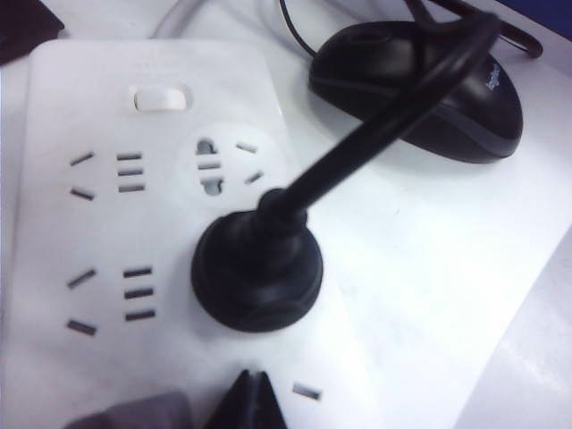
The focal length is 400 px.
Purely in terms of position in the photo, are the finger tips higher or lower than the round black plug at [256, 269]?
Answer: lower
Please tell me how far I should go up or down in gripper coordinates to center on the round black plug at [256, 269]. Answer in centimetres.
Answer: up by 2.1 centimetres
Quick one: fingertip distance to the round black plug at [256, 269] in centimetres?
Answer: 2.5 centimetres
